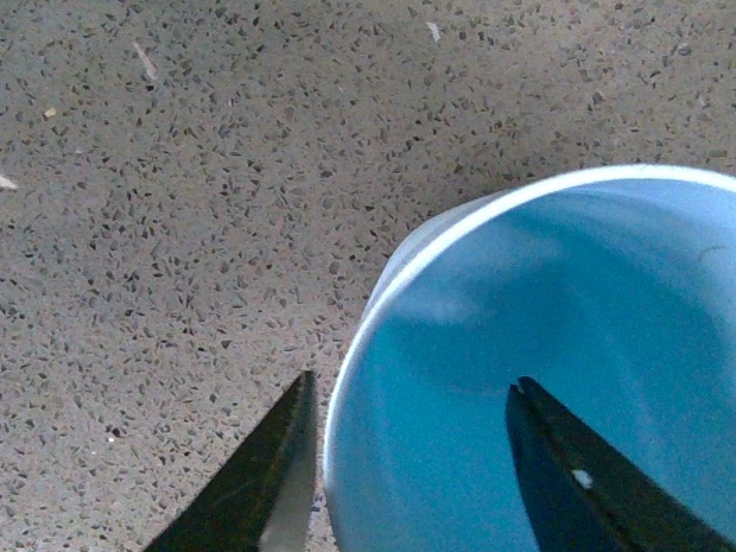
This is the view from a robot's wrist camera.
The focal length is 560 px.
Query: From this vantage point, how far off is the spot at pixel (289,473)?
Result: 7 centimetres
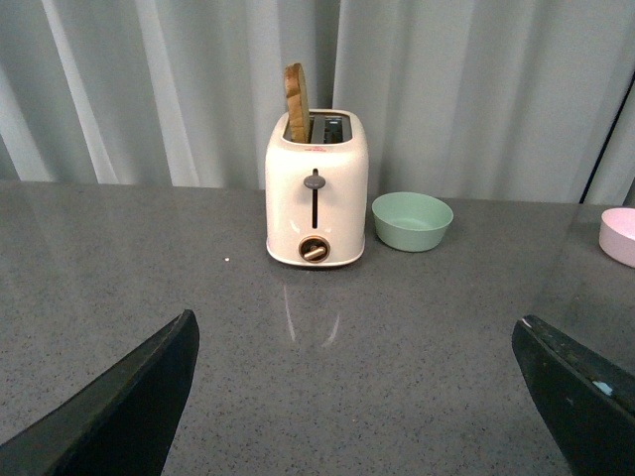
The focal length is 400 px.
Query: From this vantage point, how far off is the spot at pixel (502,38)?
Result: 60 centimetres
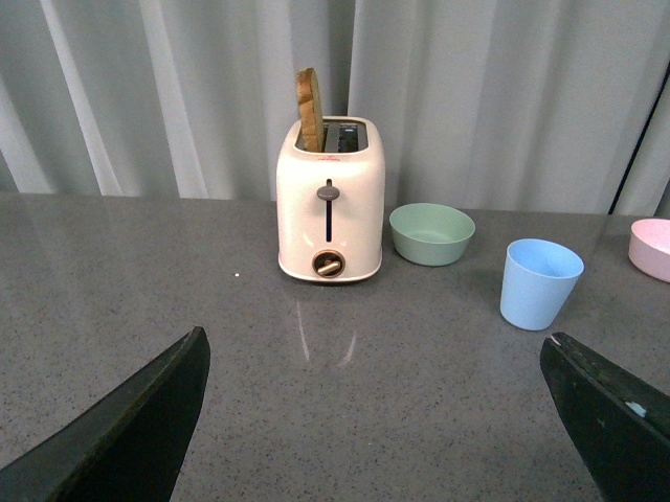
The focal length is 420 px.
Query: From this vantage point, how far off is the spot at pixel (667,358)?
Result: 44 centimetres
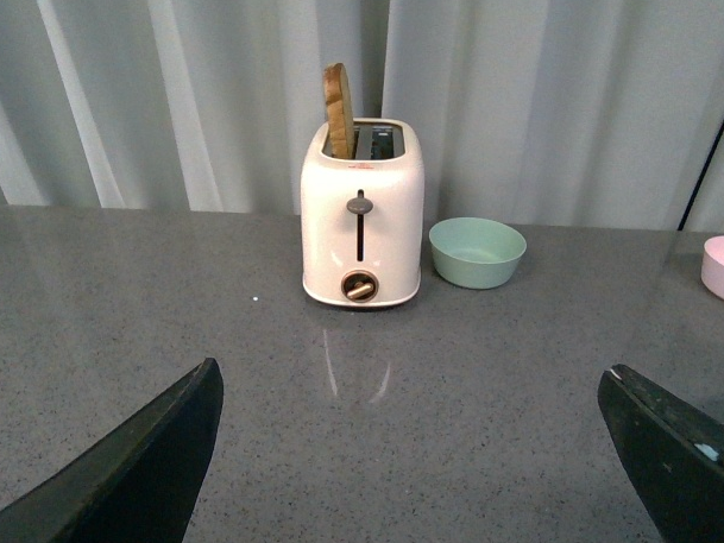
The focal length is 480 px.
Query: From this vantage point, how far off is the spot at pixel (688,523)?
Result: 8 centimetres
